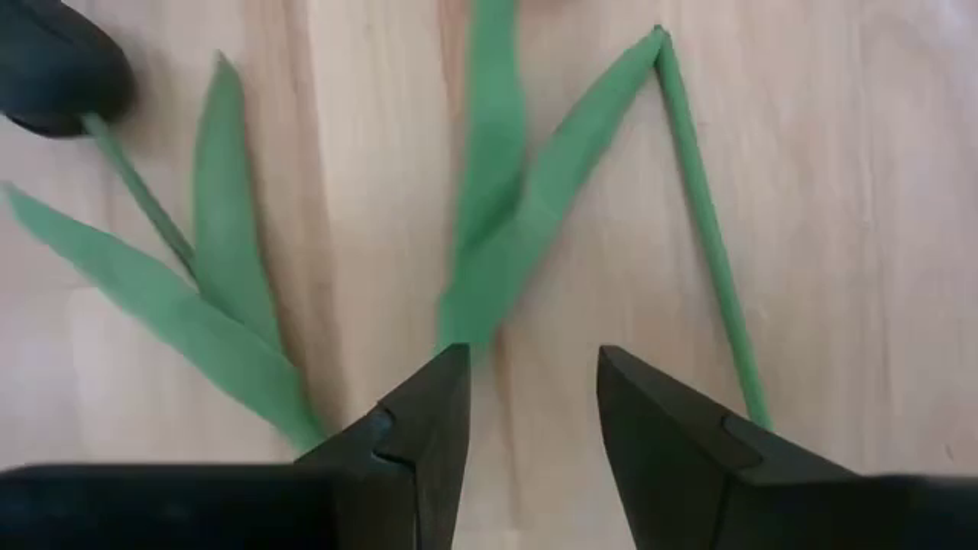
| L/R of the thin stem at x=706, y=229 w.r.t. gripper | right |
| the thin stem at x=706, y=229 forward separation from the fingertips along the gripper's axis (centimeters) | 2.3 |
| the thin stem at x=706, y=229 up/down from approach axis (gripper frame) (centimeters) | up: 2.4 |
